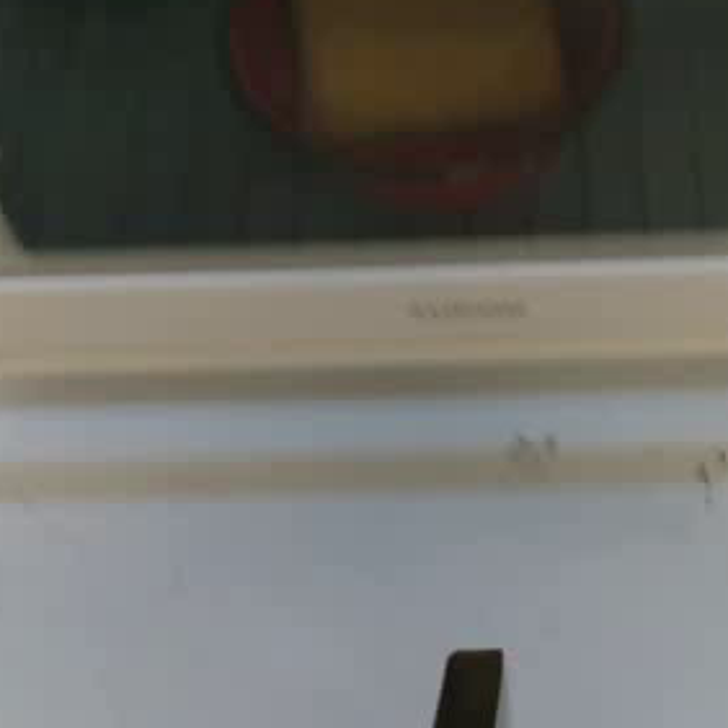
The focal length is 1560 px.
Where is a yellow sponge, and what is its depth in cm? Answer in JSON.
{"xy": [424, 19], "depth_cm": 49.4}
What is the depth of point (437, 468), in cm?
62.3
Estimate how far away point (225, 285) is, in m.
0.58
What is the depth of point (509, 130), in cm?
53.3
